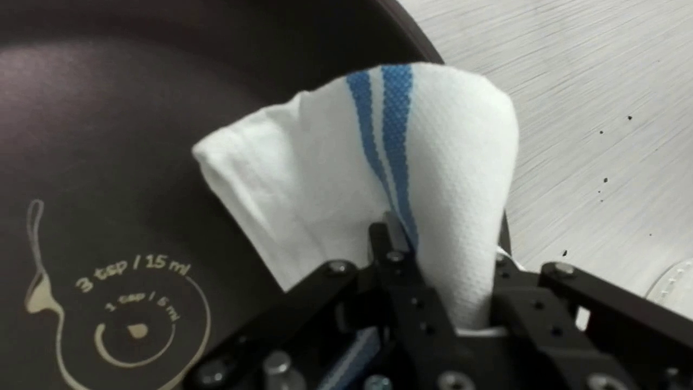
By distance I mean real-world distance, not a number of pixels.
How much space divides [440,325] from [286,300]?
0.131ft

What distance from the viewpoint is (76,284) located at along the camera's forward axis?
15.5cm

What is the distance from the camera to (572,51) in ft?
0.956

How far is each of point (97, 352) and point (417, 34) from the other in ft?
0.595

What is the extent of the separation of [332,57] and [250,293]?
0.373 ft

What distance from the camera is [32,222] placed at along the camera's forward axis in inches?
5.82

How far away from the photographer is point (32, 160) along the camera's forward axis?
14.6cm

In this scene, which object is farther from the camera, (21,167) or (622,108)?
(622,108)

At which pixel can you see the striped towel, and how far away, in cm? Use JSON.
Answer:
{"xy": [313, 174], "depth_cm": 18.0}

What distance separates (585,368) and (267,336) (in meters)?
0.066

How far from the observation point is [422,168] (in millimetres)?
139

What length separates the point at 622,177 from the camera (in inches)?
12.85

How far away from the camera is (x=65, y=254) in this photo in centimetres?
15.3

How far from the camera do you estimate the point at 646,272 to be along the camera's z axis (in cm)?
34.9

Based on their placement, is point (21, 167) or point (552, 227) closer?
point (21, 167)

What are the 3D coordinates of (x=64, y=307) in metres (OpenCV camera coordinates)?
(-0.109, 0.043, 0.153)

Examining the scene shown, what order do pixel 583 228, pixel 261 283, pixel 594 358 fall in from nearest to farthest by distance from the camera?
pixel 594 358, pixel 261 283, pixel 583 228

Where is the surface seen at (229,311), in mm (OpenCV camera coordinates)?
(-54, 53, 182)
